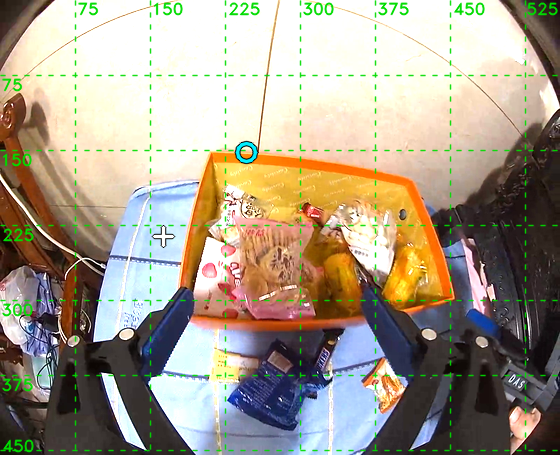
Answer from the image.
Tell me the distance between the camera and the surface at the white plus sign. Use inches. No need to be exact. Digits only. 12
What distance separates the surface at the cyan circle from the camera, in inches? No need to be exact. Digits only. 12
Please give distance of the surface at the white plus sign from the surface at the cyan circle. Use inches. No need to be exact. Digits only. 8
